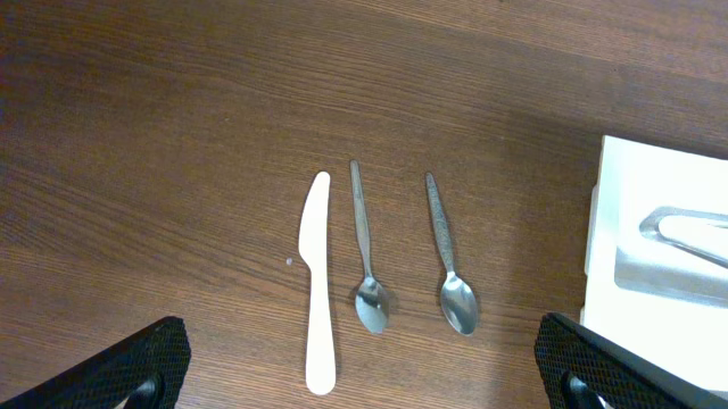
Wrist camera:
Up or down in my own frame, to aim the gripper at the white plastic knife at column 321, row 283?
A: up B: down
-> B
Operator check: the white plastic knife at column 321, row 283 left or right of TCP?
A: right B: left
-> B
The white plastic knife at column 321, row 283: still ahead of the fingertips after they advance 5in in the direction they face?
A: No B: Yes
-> B
